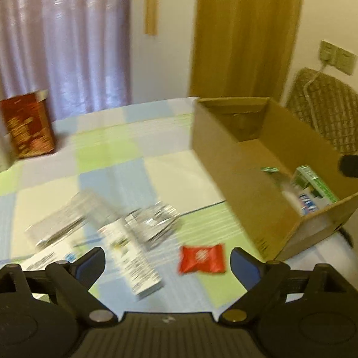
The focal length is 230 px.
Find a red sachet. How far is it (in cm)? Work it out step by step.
Position in the image: (202, 259)
Edge pixels: (201, 246), (202, 272)
Apparent size = √((202 - 201)² + (272 - 246)²) = 26 px
Real size ≈ 3.9 cm
Distance from the camera = focal length · real size / apparent size = 230 · 3.9 / 26 = 34.5 cm
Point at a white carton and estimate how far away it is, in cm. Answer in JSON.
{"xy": [132, 260], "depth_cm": 30.8}
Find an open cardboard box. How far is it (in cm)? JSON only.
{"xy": [237, 171], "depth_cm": 35.7}
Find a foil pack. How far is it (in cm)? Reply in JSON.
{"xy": [153, 225], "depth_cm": 35.2}
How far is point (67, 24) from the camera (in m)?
0.967
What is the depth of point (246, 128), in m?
0.541
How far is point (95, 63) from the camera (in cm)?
122.0
